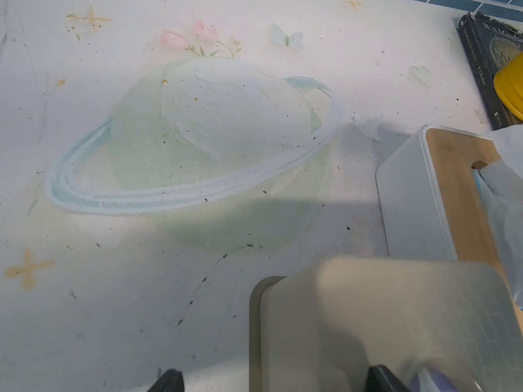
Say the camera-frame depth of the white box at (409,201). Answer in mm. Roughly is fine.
About 216 mm
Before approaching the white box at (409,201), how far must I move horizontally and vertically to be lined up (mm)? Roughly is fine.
Right 113 mm, up 7 mm
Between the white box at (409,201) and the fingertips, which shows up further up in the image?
The white box at (409,201)
